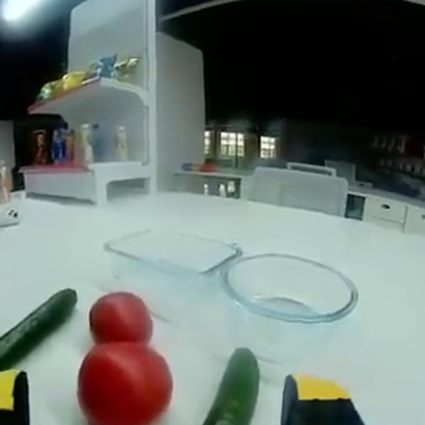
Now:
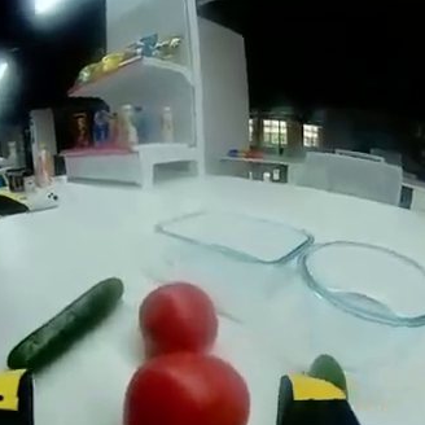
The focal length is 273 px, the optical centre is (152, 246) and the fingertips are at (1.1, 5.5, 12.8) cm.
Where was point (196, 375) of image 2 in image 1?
[132, 360]
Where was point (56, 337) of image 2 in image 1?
[22, 338]
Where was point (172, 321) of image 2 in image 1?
[115, 323]
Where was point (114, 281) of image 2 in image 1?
[69, 292]
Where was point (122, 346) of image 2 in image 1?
[77, 344]
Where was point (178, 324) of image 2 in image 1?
[119, 325]
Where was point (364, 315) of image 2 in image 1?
[275, 315]
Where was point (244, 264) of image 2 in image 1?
[177, 276]
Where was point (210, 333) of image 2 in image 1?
[146, 331]
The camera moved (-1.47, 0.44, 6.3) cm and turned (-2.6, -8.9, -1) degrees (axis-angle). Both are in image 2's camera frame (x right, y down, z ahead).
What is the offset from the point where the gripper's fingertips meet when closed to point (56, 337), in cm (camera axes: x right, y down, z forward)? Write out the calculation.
In image 1: (22, 338)
Lens distortion: too large to triangulate
Depth ≈ 22.2 cm
Right of the camera ≈ -8.5 cm
Down from the camera ≈ 8.1 cm
Offset = (right, down, depth) - fingertips = (-8.5, 8.1, 22.2) - (1.1, 5.5, 12.8) = (-9.6, 2.6, 9.4) cm
Between the fingers? no
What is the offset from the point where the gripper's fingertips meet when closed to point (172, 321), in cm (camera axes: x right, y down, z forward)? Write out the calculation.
In image 1: (115, 323)
Lens distortion: too large to triangulate
Depth ≈ 20.3 cm
Right of the camera ≈ 1.6 cm
Down from the camera ≈ 5.8 cm
Offset = (right, down, depth) - fingertips = (1.6, 5.8, 20.3) - (1.1, 5.5, 12.8) = (0.5, 0.3, 7.5) cm
Between the fingers? no
